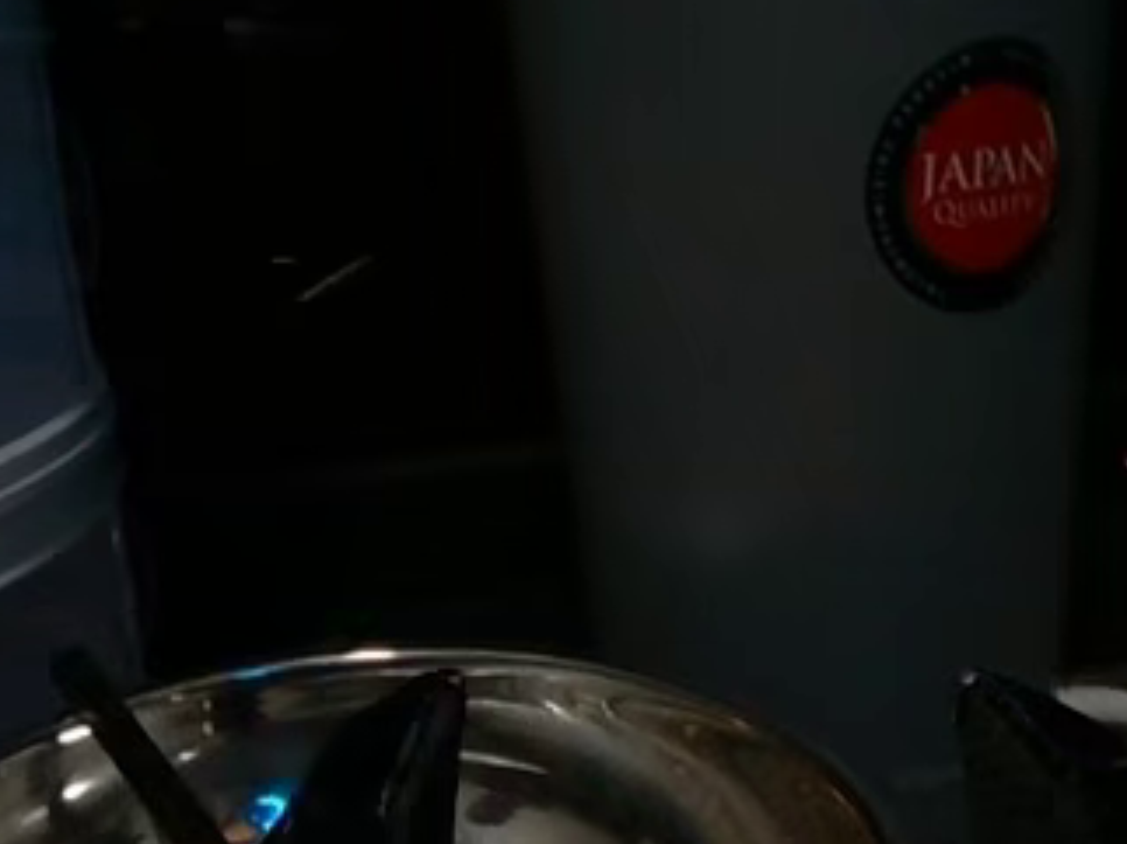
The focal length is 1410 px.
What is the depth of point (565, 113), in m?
0.28
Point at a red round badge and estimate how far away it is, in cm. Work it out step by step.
Pixel: (981, 159)
Edges: (980, 85), (980, 274)
Apparent size = 274 − 85 = 189 px
True size ≈ 3.4 cm
Distance from the camera = focal length × true size ÷ apparent size = 1410 × 3.4 ÷ 189 = 25.4 cm
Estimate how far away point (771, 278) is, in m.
0.26
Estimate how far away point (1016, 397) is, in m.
0.28
